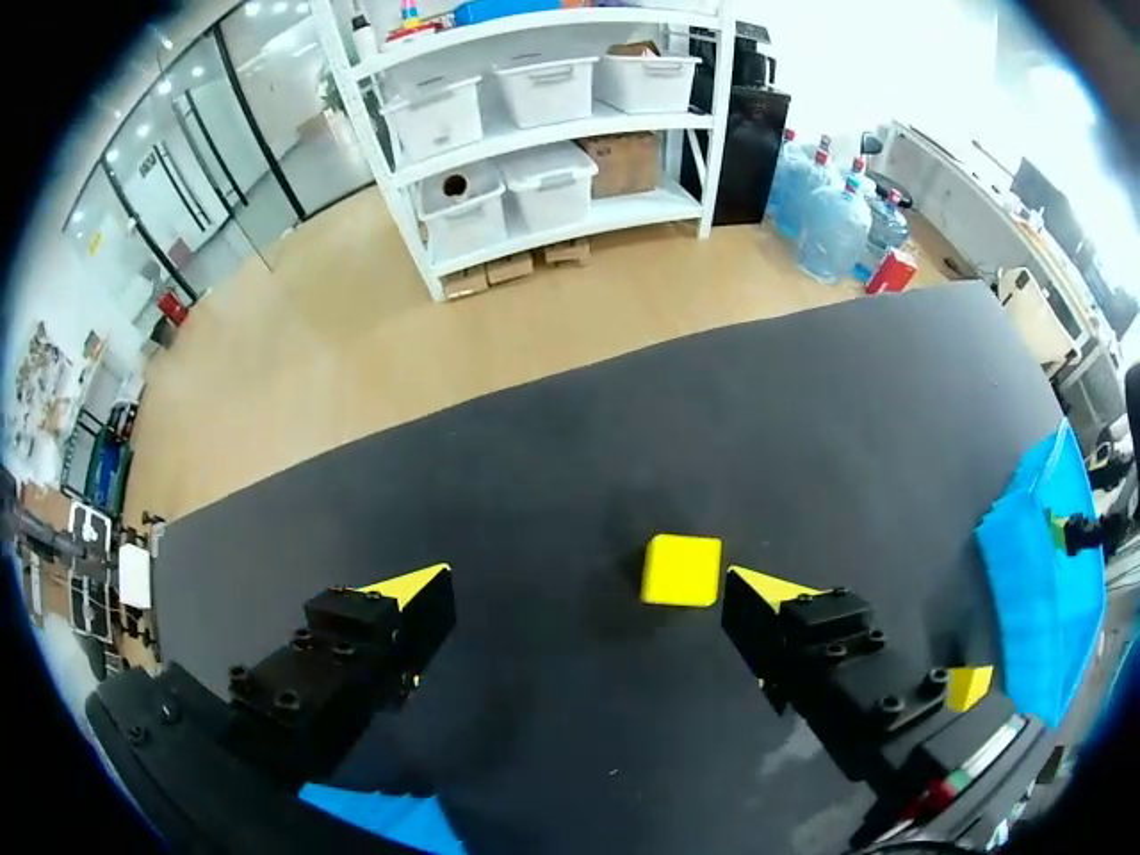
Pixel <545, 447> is 0 millimetres above the table.
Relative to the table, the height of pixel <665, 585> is 29 millimetres.
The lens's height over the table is 196 millimetres.
